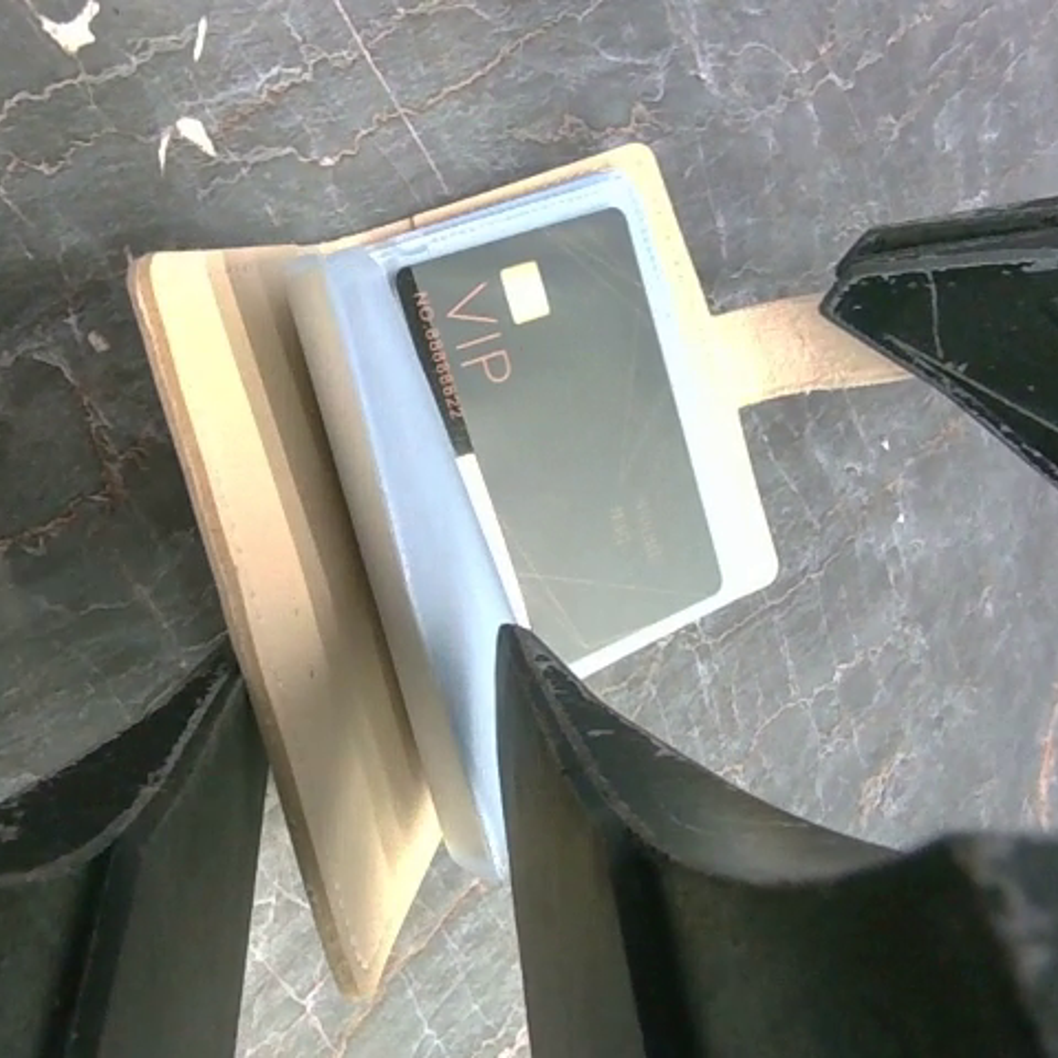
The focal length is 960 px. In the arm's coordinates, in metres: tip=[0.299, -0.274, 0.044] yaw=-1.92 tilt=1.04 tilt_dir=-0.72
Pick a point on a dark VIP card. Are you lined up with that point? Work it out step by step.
Dark VIP card: pixel (525, 307)
Spot straight below the gripper: (382, 650)
Gap right in the image ≈ 0.043 m
Gap up in the image ≈ 0.064 m
Image right, in the arm's axes = (cos(yaw), sin(yaw)) = (cos(-1.92), sin(-1.92)) = (-0.342, -0.940)
Image up, in the arm's axes = (-sin(yaw), cos(yaw)) = (0.940, -0.342)
Move = gap right × image right + gap up × image up = 0.043 × (-0.342, -0.940) + 0.064 × (0.940, -0.342) = (0.045, -0.062) m
Target = tip + move = (0.299, -0.274) + (0.045, -0.062) = (0.344, -0.336) m
Distance to move = √(0.045² + (-0.062)²) = 0.077 m
Lined up (within 0.02 m)? 0.077 ≥ 0.02, so no
